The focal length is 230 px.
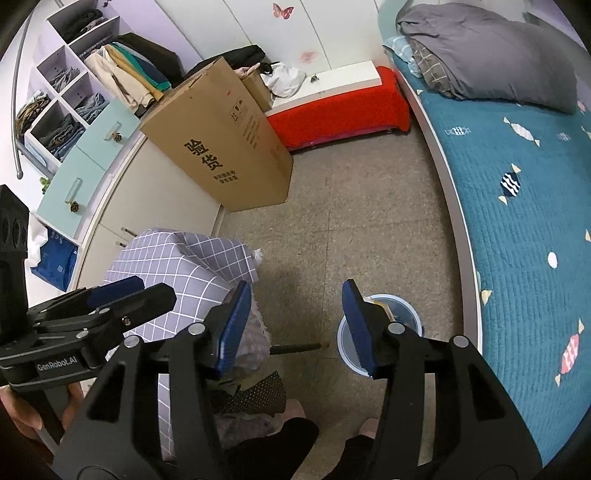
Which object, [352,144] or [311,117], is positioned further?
[352,144]

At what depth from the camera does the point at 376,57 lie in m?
1.045

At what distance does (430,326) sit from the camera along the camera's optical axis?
69.4 cm

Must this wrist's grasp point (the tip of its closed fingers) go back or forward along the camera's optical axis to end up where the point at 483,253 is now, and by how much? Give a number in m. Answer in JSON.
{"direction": "forward", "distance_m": 0.260}

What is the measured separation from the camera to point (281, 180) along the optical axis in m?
1.272

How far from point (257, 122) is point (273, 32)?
62.9 cm

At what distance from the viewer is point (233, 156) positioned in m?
1.033

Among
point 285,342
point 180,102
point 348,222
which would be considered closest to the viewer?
point 180,102

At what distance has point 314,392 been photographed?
74.1cm

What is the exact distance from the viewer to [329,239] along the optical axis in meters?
1.070

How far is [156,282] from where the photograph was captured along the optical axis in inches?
14.57

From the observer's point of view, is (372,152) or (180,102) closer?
(180,102)

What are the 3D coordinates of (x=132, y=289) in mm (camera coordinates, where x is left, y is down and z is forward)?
(144, 54, 155)

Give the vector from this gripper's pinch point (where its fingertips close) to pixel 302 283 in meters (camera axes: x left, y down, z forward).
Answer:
(-0.023, 0.217, 0.887)

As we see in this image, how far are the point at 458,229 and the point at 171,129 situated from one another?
3.841 feet

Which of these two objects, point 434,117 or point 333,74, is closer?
point 434,117

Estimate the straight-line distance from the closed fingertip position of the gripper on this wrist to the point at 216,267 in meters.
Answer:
0.443

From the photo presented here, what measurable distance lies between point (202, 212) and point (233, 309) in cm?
132.3

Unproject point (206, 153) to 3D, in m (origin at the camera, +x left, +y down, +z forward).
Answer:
(0.443, -0.361, 1.008)

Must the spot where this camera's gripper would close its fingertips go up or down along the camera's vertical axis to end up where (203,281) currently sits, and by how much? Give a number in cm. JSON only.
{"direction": "down", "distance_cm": 4.9}

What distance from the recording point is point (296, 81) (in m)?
1.134

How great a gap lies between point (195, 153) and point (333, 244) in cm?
80.4

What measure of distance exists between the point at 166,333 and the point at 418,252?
2.988 feet

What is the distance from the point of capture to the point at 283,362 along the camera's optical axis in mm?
858

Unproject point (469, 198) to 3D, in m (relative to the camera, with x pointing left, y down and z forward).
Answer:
(-0.444, -0.075, 0.463)

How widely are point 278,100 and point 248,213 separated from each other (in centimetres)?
71.5

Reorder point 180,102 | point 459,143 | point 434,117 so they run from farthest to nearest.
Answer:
point 180,102, point 434,117, point 459,143
